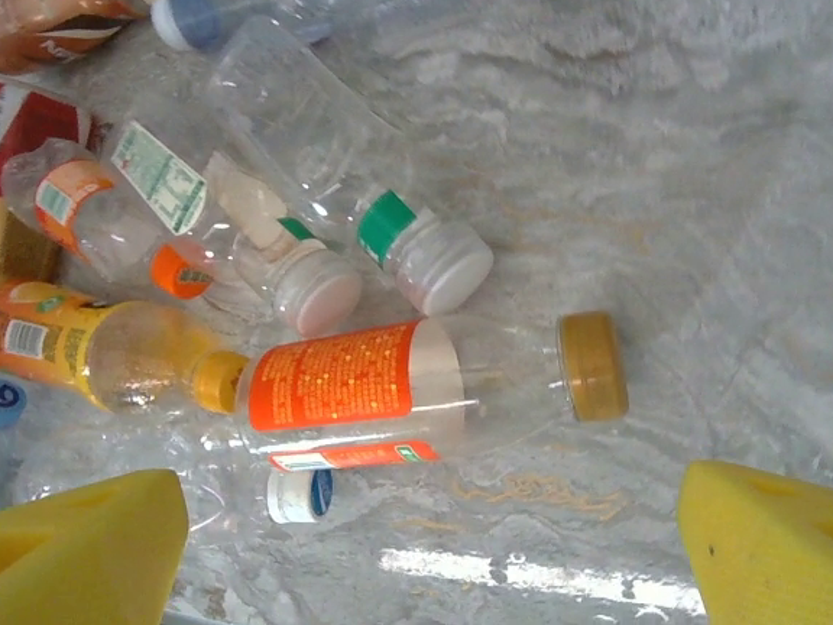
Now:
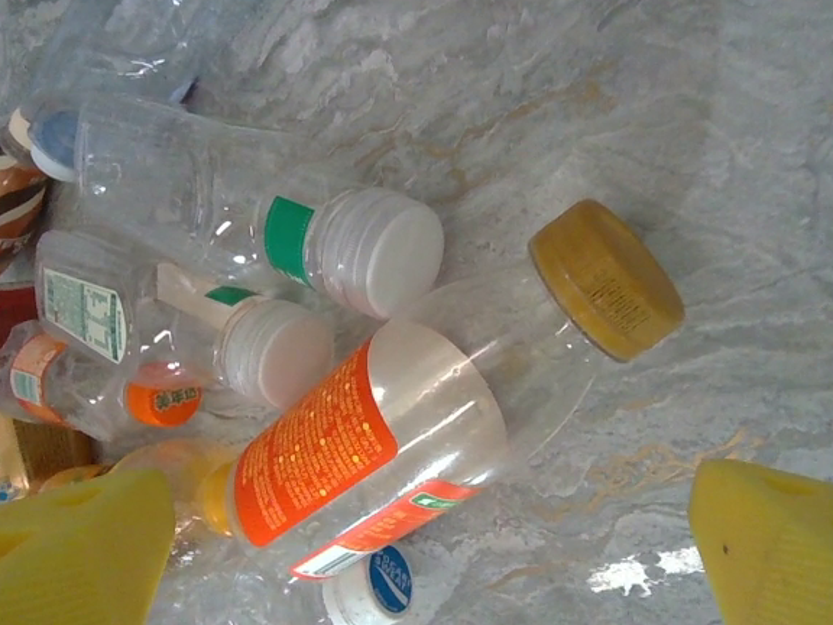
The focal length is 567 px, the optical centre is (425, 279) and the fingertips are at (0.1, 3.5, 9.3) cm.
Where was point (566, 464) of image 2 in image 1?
[491, 465]
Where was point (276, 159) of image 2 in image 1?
[399, 161]
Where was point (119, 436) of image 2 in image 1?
[122, 281]
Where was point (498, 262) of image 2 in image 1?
[516, 311]
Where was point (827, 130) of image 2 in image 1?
[759, 343]
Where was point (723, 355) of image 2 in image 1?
[632, 442]
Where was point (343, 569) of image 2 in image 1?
[302, 470]
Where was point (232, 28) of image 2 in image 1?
[388, 18]
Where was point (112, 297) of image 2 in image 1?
[199, 182]
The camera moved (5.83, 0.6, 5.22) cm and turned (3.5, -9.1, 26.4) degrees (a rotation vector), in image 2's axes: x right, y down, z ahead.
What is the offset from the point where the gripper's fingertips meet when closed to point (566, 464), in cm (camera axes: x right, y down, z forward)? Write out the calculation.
Match in image 1: (491, 465)
Lens distortion: small
Without the rotation = (491, 465) rotated by (-3.5, 9.1, -26.4) degrees = (674, 439)
Shift in x = 674 − 566 = 108 px
Pixels from centre = 674 − 425 = 249 px
Depth = (focal length × move right − pixels from centre × move ahead) ÷ shift = (567 × 5.83 − 249 × 5.22) ÷ 108 = (3305.61 − 1299.78) ÷ 108 = 2005.83 ÷ 108 = 18.6 cm
Right of the camera = (x − centre x) × depth ÷ focal length = (566 − 425) × 18.6 ÷ 567 = 4.6 cm
Down from the camera = (y − centre y) × depth ÷ focal length = (464 − 279) × 18.6 ÷ 567 = 6.1 cm
From the fingertips = (right, down, depth) − fingertips = (4.6, 6.1, 18.6) − (0.1, 3.5, 9.3) = (4.5, 2.6, 9.3) cm
Between the fingers? no
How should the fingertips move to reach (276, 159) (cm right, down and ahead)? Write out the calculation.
Match in image 1: (399, 161)
Lens distortion: small
Without the rotation = (399, 161) rotated by (-3.5, 9.1, -26.4) degrees = (444, 199)
Shift in x = 444 − 276 = 168 px
Pixels from centre = 444 − 425 = 19 px
Depth = (focal length × move right − pixels from centre × move ahead) ÷ shift = (567 × 5.83 − 19 × 5.22) ÷ 168 = (3305.61 − 99.18) ÷ 168 = 3206.43 ÷ 168 = 19.1 cm
Right of the camera = (x − centre x) × depth ÷ focal length = (276 − 425) × 19.1 ÷ 567 = -5.0 cm
Down from the camera = (y − centre y) × depth ÷ focal length = (159 − 279) × 19.1 ÷ 567 = -4.0 cm
From the fingertips = (right, down, depth) − fingertips = (-5.0, -4.0, 19.1) − (0.1, 3.5, 9.3) = (-5.1, -7.5, 9.8) cm
Between the fingers? no
